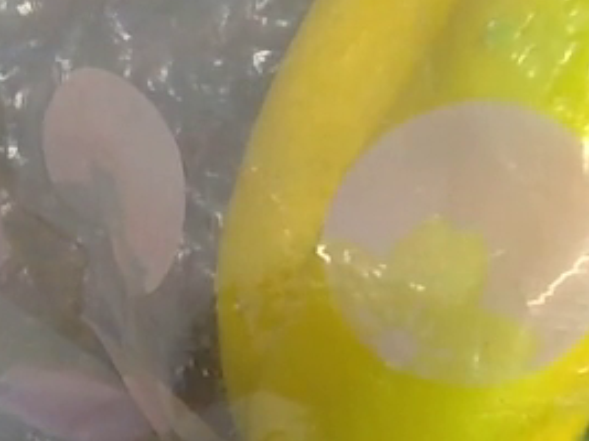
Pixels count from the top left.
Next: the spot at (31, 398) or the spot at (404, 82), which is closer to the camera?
The spot at (404, 82), it seems.
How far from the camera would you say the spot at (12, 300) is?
Around 13.1 centimetres.
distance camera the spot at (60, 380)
I'd say 12.9 centimetres.
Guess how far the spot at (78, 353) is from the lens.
Maybe 12.7 centimetres.
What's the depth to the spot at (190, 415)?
11.5 centimetres or so.
